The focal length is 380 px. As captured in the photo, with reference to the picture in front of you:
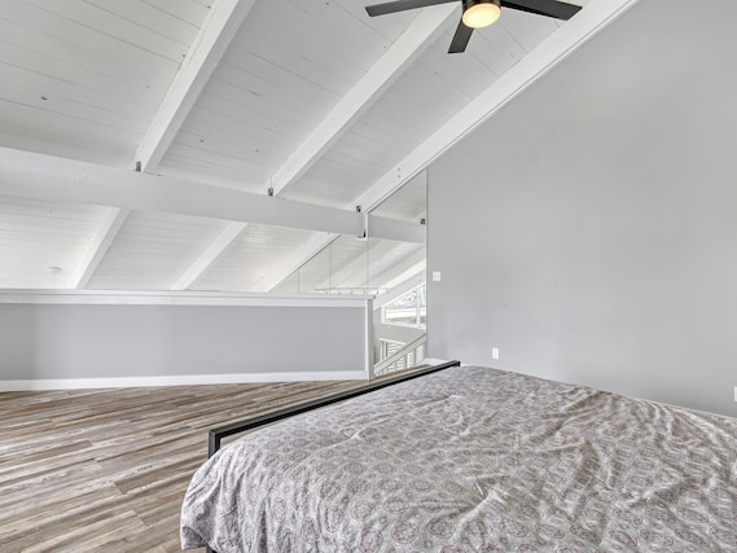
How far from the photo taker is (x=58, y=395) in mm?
3313

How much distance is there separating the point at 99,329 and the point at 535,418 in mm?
3907

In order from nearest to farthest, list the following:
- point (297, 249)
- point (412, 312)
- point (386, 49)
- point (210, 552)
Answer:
1. point (210, 552)
2. point (386, 49)
3. point (297, 249)
4. point (412, 312)

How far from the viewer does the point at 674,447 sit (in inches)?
48.2

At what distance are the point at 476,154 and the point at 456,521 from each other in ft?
12.9

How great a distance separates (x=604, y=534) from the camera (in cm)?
79

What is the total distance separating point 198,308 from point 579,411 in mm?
3491

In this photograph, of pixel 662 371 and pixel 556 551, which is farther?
pixel 662 371

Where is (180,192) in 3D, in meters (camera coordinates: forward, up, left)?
(3.54, 0.80, 1.78)

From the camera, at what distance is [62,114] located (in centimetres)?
282

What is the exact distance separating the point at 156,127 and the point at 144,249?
1990mm

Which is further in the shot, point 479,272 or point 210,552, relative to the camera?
point 479,272

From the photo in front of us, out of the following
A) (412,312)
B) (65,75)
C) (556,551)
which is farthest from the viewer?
(412,312)

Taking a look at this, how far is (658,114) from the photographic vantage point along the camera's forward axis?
2951 millimetres

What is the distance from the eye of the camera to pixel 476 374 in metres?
1.99

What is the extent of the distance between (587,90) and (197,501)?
4.02 metres

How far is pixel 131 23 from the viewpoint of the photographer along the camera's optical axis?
240 cm

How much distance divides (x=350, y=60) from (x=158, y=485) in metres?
3.26

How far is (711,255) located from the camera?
8.81 feet

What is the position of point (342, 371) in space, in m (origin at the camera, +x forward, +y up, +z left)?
(4.17, -1.05, 0.29)

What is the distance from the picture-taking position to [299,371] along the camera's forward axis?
4067 mm

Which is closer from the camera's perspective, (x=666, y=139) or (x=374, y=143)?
(x=666, y=139)

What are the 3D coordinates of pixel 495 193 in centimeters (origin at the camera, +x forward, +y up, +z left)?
(397, 87, -133)
